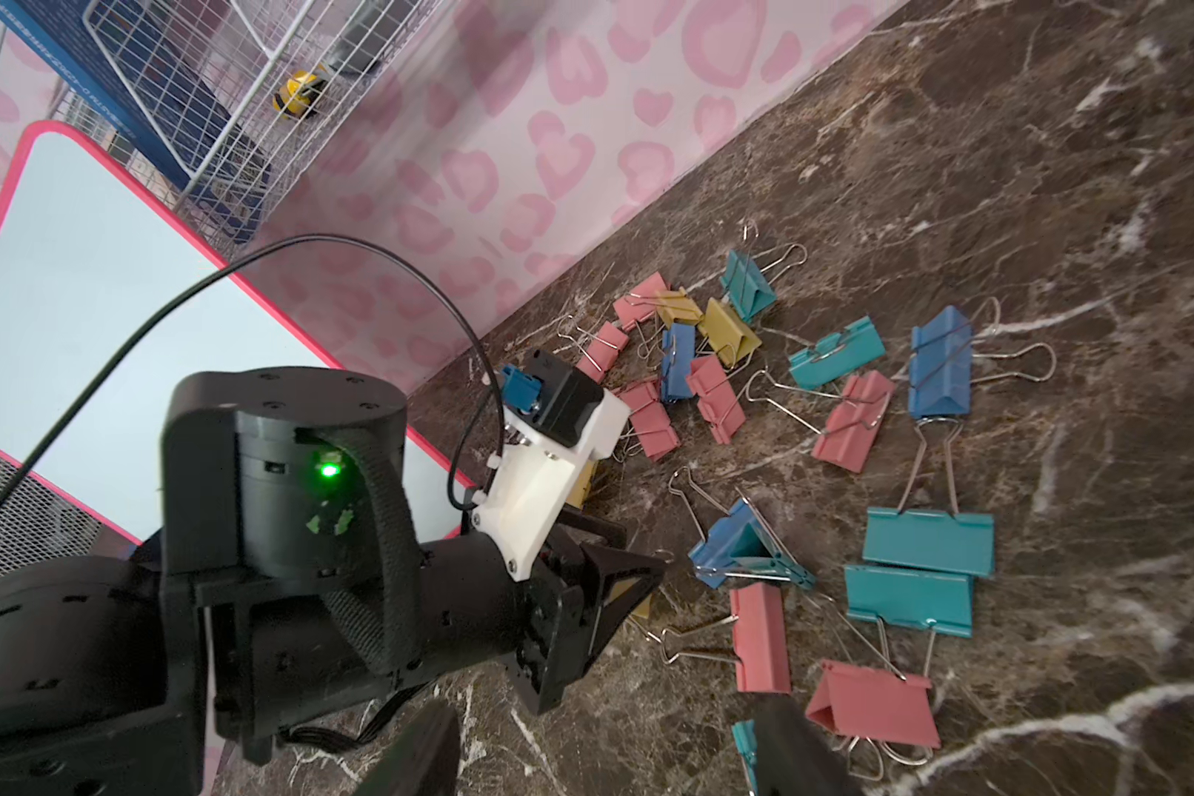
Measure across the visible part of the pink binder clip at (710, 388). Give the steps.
Real size: about 5.6 cm
Edge pixels: (697, 358), (732, 436)
Size in the image = sqrt((732 - 697)^2 + (436 - 358)^2) = 85 px
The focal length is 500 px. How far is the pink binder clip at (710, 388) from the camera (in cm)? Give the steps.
Distance = focal length * real size / size in the image = 500 * 5.6 / 85 = 32.9 cm
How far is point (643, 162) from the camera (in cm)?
52.4
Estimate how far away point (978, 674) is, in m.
0.22
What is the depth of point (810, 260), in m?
0.36
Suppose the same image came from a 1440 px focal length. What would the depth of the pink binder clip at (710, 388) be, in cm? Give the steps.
Distance = focal length * real size / size in the image = 1440 * 5.6 / 85 = 94.9 cm
